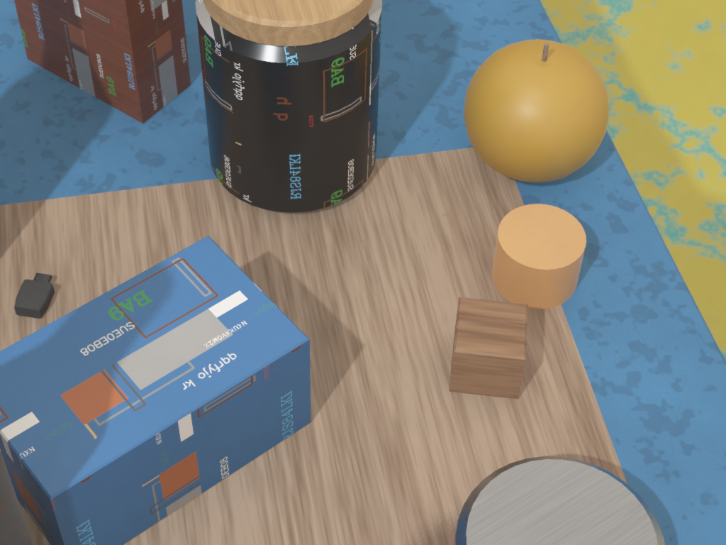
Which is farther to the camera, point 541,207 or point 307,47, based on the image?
point 541,207

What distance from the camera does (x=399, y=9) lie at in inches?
31.62

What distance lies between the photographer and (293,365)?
0.564 m

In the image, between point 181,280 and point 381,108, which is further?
point 381,108

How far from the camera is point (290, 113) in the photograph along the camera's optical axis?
63.1 centimetres

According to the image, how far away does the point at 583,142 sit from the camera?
2.199 feet

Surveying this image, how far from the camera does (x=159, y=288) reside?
22.63 inches

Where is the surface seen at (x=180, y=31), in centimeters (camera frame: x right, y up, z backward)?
(-9.9, 13.1, -72.1)

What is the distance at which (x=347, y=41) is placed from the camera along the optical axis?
61.5 centimetres

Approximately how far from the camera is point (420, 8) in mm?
804

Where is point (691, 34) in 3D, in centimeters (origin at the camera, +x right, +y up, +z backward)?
(45.7, 33.1, -184.3)

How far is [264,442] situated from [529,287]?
0.496 feet

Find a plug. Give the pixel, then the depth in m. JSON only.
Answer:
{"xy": [35, 296], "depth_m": 0.642}

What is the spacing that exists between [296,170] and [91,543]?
0.214 m

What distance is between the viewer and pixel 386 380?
0.624m

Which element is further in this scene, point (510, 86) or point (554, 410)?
point (510, 86)

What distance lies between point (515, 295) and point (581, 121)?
94mm

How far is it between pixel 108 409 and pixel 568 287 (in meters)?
0.239
